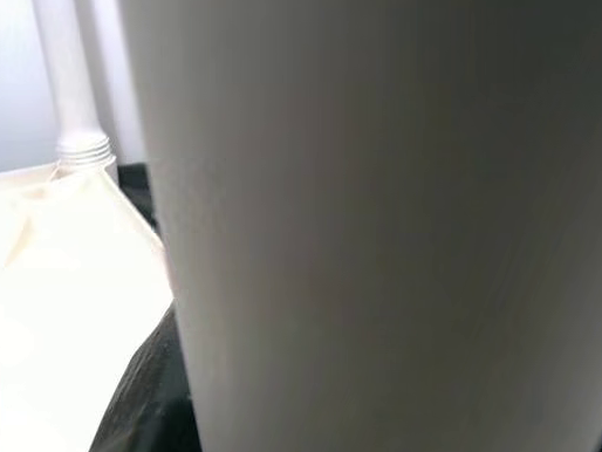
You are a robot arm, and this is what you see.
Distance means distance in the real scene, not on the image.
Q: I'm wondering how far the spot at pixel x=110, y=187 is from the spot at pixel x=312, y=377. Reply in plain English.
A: The spot at pixel x=312, y=377 and the spot at pixel x=110, y=187 are 481 mm apart.
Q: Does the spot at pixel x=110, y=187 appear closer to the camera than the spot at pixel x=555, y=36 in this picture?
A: Nope.
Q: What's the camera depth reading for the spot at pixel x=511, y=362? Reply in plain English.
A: In this image, the depth of the spot at pixel x=511, y=362 is roughly 55 mm.
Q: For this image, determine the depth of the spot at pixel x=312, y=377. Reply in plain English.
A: In this image, the depth of the spot at pixel x=312, y=377 is roughly 55 mm.
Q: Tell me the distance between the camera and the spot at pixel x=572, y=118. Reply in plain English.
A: The depth of the spot at pixel x=572, y=118 is 44 mm.
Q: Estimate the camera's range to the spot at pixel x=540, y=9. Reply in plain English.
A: Measured from the camera, the spot at pixel x=540, y=9 is 40 mm away.
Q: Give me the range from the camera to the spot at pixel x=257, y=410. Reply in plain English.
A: The spot at pixel x=257, y=410 has a depth from the camera of 59 mm.
